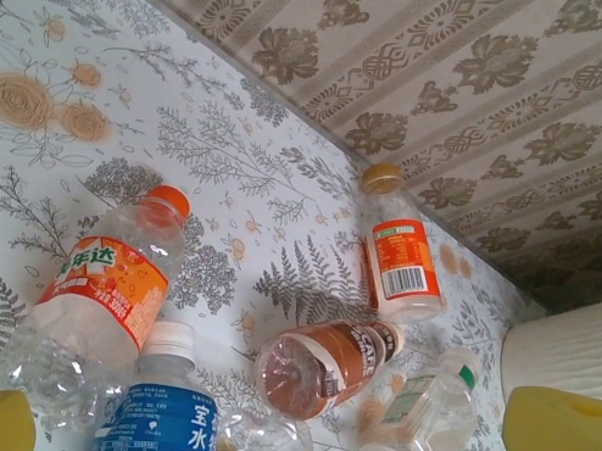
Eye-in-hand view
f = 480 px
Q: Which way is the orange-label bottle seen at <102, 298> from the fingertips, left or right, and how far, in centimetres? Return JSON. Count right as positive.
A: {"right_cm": -7.7}
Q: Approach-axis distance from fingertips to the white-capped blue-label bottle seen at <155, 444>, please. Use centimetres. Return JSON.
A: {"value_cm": 8.6}
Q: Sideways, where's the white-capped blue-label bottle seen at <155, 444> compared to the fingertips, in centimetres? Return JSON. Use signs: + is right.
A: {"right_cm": -5.0}
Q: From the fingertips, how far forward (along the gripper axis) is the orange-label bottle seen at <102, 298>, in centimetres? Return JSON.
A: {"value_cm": 12.2}
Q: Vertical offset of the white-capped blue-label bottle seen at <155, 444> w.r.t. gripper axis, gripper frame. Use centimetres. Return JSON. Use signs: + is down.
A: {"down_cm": 11.0}
